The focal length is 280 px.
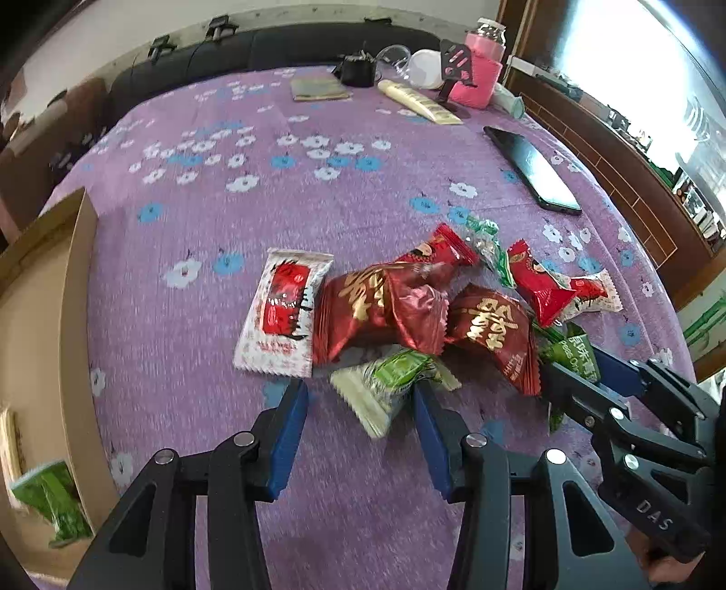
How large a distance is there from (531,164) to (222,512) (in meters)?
0.388

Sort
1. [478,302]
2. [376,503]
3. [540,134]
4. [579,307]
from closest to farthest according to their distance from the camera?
[376,503], [478,302], [579,307], [540,134]

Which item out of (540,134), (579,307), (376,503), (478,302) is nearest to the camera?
(376,503)

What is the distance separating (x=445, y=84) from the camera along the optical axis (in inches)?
12.24

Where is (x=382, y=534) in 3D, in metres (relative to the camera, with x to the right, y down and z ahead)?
(0.011, 0.098, 0.094)

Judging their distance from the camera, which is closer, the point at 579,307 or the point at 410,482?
the point at 410,482

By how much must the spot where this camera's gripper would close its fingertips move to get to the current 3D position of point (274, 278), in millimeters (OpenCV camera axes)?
(-44, -53, 11)

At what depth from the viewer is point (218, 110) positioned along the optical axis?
0.281m

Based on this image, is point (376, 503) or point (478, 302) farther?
point (478, 302)

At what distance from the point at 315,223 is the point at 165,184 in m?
0.159

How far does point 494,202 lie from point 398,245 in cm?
11.9

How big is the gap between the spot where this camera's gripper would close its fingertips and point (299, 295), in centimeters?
5.3

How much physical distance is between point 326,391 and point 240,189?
0.551 ft

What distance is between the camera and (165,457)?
0.201 ft

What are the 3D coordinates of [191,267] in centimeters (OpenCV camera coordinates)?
(-10.6, -2.9, 15.2)

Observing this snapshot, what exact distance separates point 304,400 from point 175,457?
6.0 cm

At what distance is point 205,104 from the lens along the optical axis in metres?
0.298

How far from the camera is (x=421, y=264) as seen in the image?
0.136 metres

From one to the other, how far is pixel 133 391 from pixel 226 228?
121mm

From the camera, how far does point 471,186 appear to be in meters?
0.222

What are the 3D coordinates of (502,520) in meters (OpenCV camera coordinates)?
(0.032, 0.047, 0.043)

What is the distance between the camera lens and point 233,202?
183mm

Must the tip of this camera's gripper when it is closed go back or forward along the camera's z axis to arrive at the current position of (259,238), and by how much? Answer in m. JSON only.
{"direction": "forward", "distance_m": 0.037}

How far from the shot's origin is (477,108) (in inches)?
14.00

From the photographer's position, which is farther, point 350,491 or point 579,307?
point 579,307

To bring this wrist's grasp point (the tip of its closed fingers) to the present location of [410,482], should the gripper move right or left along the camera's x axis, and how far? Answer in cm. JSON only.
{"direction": "right", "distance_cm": 2.4}

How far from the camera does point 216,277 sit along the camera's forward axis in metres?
0.150
